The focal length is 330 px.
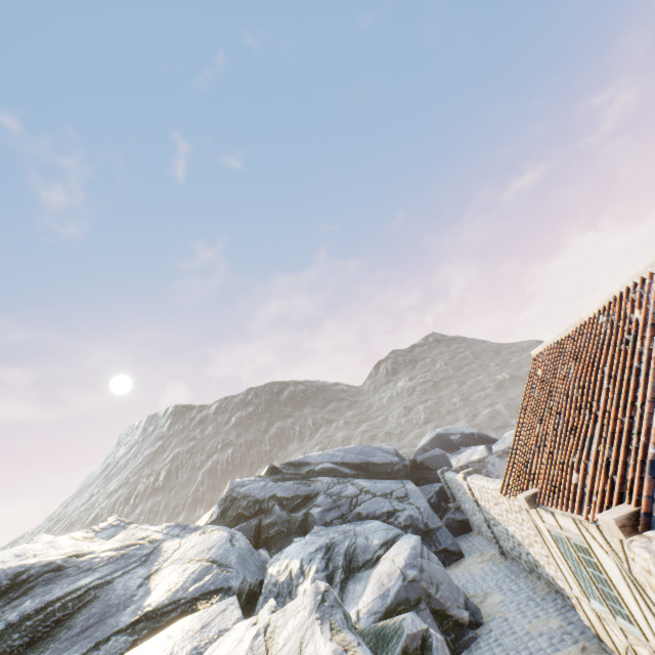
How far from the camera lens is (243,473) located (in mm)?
79562

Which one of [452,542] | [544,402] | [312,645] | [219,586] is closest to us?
[312,645]

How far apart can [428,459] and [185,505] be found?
70984mm

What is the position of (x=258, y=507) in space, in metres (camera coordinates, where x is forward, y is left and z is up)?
(18.09, 3.82, -9.92)

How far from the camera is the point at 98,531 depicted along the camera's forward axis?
14.1 meters

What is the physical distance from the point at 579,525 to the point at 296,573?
899 centimetres

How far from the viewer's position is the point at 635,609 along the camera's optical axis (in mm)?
4996

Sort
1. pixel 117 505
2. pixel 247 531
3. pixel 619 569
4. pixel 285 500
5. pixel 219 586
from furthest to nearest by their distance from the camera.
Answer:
pixel 117 505 → pixel 285 500 → pixel 247 531 → pixel 219 586 → pixel 619 569

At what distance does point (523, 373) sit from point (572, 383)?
259 feet

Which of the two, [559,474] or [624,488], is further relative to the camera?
[559,474]

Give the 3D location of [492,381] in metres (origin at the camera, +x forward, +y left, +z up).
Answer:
(76.44, -38.58, -12.54)

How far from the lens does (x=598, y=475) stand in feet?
16.9

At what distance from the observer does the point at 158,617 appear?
8.38 meters

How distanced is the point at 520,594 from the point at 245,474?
78.9m

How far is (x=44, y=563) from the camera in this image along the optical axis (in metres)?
10.4

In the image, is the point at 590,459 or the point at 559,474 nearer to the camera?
the point at 590,459

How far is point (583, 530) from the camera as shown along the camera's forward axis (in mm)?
5512

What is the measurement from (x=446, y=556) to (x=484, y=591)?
3.93 metres

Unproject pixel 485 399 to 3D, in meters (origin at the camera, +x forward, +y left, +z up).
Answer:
(66.75, -32.23, -14.71)

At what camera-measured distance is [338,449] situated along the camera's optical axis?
23.9 metres

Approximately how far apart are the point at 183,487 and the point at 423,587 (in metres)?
85.0

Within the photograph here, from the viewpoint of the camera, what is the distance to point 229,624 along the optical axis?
7074 millimetres

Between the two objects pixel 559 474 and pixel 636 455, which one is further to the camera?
pixel 559 474
